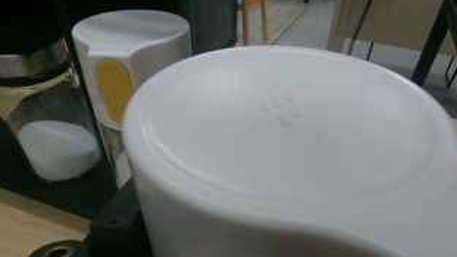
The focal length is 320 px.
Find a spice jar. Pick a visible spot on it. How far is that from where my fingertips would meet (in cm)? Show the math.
Where the fingertips would meet: pixel (263, 191), depth ≈ 11.2 cm
Spice jar: pixel (22, 59), depth ≈ 19.6 cm
Ahead = object depth - fingertip depth = 19.6 - 11.2 = 8.4 cm
Right of the fingertips ≈ -14.2 cm
Down from the fingertips ≈ -7.5 cm
Total distance = √(ahead² + right² + down²) = √(8.4² + (-14.2)² + (-7.5)²) = 18.1 cm
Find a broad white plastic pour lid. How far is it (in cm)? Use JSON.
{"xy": [285, 137], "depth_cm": 5.2}
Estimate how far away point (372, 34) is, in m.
1.30
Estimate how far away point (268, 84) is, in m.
0.06
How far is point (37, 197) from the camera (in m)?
0.24
